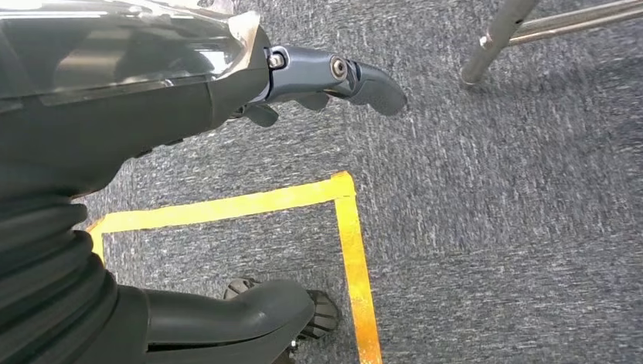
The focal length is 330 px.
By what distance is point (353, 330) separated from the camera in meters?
0.564

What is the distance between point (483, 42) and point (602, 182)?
1.054 ft

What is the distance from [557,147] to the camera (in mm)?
554

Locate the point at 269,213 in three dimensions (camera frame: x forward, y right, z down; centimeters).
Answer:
(59.9, -9.4, 5.7)

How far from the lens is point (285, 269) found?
58.6 centimetres

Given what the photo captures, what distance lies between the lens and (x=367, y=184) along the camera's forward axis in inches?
23.07

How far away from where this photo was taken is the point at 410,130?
587 millimetres

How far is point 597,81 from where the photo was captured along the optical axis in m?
0.557

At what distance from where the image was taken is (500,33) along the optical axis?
1.343ft

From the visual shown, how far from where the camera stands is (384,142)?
590 millimetres

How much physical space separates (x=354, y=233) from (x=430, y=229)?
5.08 inches

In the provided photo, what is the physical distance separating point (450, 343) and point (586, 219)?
11.90 inches

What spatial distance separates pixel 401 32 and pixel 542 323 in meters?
0.550

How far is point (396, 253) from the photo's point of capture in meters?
0.569

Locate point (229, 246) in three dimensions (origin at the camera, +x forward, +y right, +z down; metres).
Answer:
(0.601, -0.167, 0.116)

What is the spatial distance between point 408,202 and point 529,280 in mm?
232

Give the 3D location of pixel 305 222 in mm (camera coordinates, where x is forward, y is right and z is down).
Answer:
(591, -28, 73)

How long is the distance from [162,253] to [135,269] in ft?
0.199
